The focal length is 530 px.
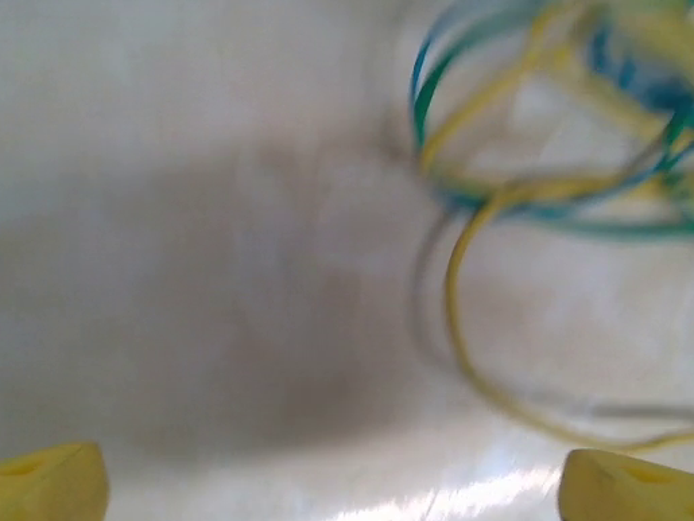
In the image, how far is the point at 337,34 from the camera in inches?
5.58

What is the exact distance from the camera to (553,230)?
0.151 m

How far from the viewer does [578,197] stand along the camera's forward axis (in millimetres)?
153

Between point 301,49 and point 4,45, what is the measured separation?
2.84 inches

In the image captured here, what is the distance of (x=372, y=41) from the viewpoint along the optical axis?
14.4cm

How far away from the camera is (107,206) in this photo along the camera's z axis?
0.129 m

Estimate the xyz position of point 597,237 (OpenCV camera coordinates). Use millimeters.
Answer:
(72, -6, 154)

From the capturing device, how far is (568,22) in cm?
15.5

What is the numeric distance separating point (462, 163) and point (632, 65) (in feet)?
0.201

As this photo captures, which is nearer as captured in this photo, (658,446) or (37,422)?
(37,422)

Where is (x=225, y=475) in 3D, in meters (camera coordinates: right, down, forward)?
(-0.031, 0.055, 0.131)

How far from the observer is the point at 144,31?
132 mm

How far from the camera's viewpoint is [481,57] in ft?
0.490

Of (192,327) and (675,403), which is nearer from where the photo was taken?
(192,327)

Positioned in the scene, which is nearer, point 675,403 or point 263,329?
point 263,329

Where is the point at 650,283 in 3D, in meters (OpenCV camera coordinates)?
(0.089, 0.007, 0.157)

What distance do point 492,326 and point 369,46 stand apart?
0.083 metres

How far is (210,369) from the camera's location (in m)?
0.132

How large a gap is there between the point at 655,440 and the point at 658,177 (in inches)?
3.05

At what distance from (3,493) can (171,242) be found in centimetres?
7.2

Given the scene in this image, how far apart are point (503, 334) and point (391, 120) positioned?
0.216 ft
